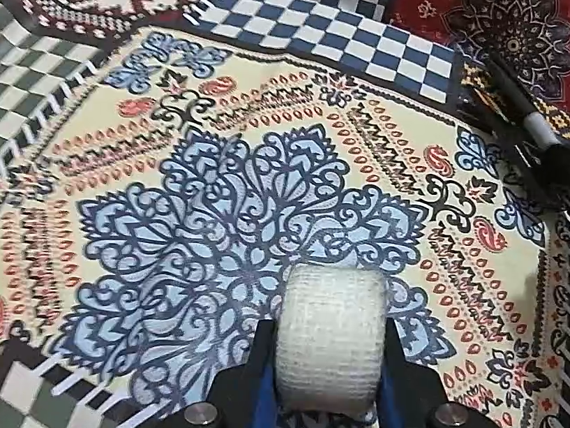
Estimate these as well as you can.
the white gauze roll long side (inches) ... 1.4
nearest to cam (the white gauze roll|the patchwork bedspread at (54, 174)) ... white gauze roll
the white gauze roll aperture needed (inches) ... 1.0
